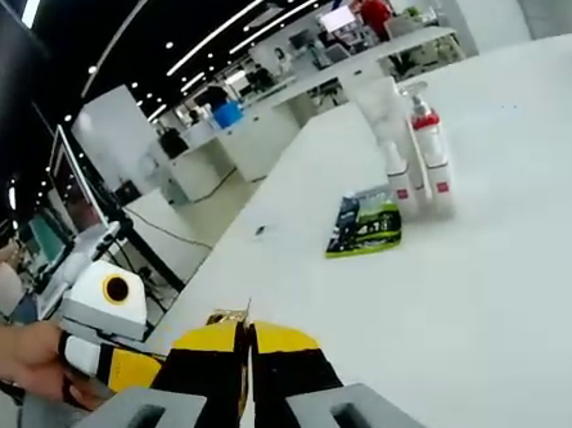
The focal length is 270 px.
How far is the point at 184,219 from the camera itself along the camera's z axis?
3.429 meters

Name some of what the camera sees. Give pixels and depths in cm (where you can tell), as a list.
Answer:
- bottles (436,176): 28.7 cm
- white desk (526,285)
- flat green packet (364,225): 39.9 cm

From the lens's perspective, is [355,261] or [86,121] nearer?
[355,261]

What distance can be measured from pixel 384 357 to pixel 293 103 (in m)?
3.074

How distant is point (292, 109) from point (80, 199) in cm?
275.2

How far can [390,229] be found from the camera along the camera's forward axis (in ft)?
1.181

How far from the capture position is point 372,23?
3.136 m

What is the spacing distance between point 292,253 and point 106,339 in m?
0.315

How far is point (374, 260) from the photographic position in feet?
1.102

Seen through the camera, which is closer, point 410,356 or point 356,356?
point 410,356

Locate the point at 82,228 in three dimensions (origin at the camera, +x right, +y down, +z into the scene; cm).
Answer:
(-51.5, 4.2, 55.4)

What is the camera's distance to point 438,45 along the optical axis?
2.996 meters

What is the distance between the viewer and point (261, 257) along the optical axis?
0.480m

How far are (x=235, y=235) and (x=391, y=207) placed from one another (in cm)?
34.8

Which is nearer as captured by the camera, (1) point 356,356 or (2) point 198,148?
(1) point 356,356

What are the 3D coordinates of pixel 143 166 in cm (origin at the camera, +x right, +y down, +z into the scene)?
(-240.3, -80.6, 410.5)

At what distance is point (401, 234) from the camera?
1.119 ft

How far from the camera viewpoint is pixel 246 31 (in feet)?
16.242
